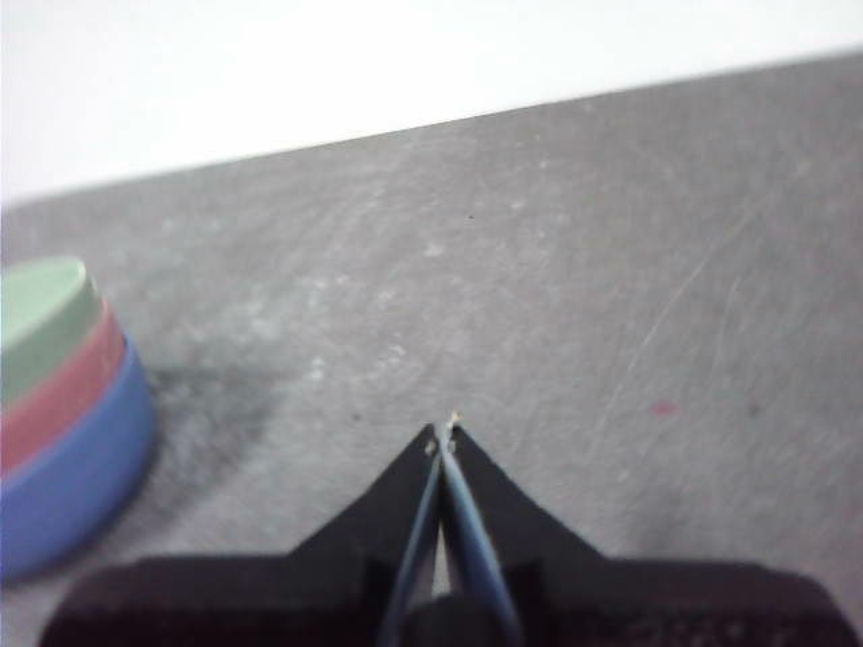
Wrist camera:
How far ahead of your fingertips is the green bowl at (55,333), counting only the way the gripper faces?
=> approx. 5.4 in
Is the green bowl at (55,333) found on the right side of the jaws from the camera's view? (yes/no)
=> no
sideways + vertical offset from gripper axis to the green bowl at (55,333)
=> left: 6.5 in; down: 1.1 in
